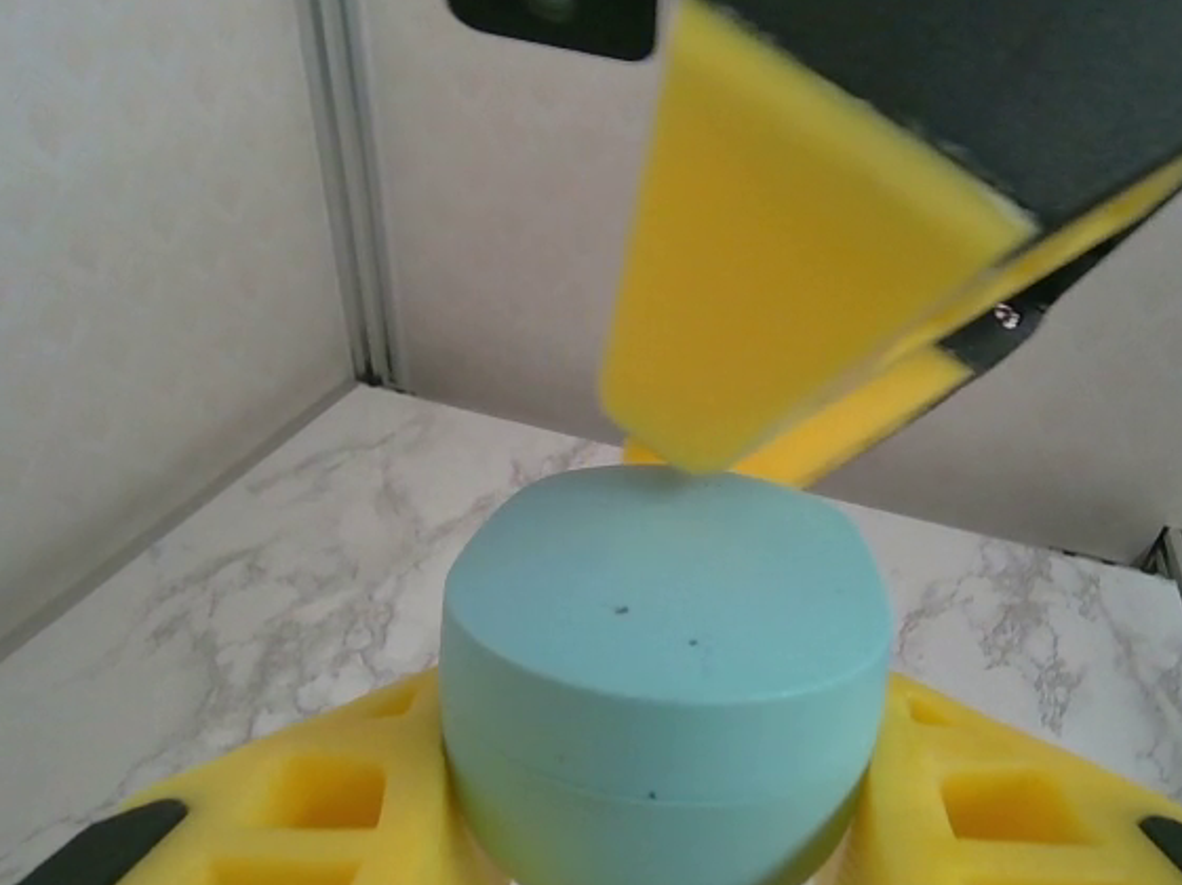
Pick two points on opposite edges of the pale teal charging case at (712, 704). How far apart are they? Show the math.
True size ~ 3.7 cm
Opposite edges: (440, 673), (879, 724)
Apparent size = sqrt((879 - 440)**2 + (724 - 673)**2) = 442 px
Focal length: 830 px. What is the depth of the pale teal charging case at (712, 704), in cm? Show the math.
Depth = focal length * true size / apparent size = 830 * 3.7 / 442 = 6.9 cm
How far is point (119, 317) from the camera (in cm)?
54.2
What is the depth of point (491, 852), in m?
0.07
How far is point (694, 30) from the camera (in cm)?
6.5
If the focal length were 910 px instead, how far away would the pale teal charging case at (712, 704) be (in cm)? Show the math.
Depth = focal length * true size / apparent size = 910 * 3.7 / 442 = 7.6 cm
